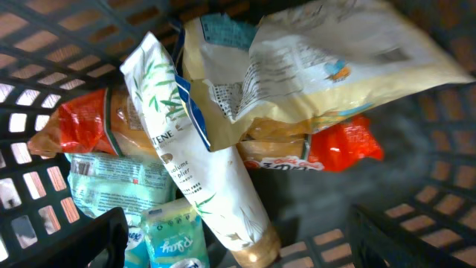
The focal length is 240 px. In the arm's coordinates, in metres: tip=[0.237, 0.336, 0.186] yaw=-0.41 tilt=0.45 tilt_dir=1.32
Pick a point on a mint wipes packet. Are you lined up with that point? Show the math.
Mint wipes packet: at (171, 222)
Going straight down, the gripper lands at: (247, 172)
Offset right in the picture ~ -0.068 m
Offset up in the picture ~ -0.048 m
Picture right, in the arm's axes = (cos(yaw), sin(yaw)) = (cos(-0.41), sin(-0.41)) = (0.917, -0.399)
Picture up, in the arm's axes = (-sin(yaw), cos(yaw)) = (0.399, 0.917)
Move = offset right * picture right + offset up * picture up = -0.068 * (0.917, -0.399) + (-0.048) * (0.399, 0.917) = (-0.082, -0.017) m
Goal = tip + move = (0.237, 0.336) + (-0.082, -0.017) = (0.155, 0.319) m
Length of the move = sqrt((-0.082)**2 + (-0.017)**2) = 0.084 m
Lined up (within 0.02 m)? 0.084 >= 0.02, so no
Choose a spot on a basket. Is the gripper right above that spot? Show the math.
Basket: at (70, 38)
Going straight down, the gripper lands at: (247, 172)
Offset right in the picture ~ -0.131 m
Offset up in the picture ~ 0.103 m
Picture right, in the arm's axes = (cos(yaw), sin(yaw)) = (cos(-0.41), sin(-0.41)) = (0.917, -0.399)
Picture up, in the arm's axes = (-sin(yaw), cos(yaw)) = (0.399, 0.917)
Move = offset right * picture right + offset up * picture up = -0.131 * (0.917, -0.399) + 0.103 * (0.399, 0.917) = (-0.079, 0.147) m
Goal = tip + move = (0.237, 0.336) + (-0.079, 0.147) = (0.158, 0.483) m
Length of the move = sqrt((-0.079)**2 + 0.147**2) = 0.167 m
Lined up (within 0.02 m)? 0.167 >= 0.02, so no
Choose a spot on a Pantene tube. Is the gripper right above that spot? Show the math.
Pantene tube: at (209, 174)
Going straight down, the gripper lands at: (247, 172)
Offset right in the picture ~ -0.030 m
Offset up in the picture ~ 0.000 m
Picture right, in the arm's axes = (cos(yaw), sin(yaw)) = (cos(-0.41), sin(-0.41)) = (0.917, -0.399)
Picture up, in the arm's axes = (-sin(yaw), cos(yaw)) = (0.399, 0.917)
Move = offset right * picture right + offset up * picture up = -0.030 * (0.917, -0.399) + 0.000 * (0.399, 0.917) = (-0.028, 0.012) m
Goal = tip + move = (0.237, 0.336) + (-0.028, 0.012) = (0.209, 0.348) m
Length of the move = sqrt((-0.028)**2 + 0.012**2) = 0.030 m
Lined up (within 0.02 m)? 0.030 >= 0.02, so no
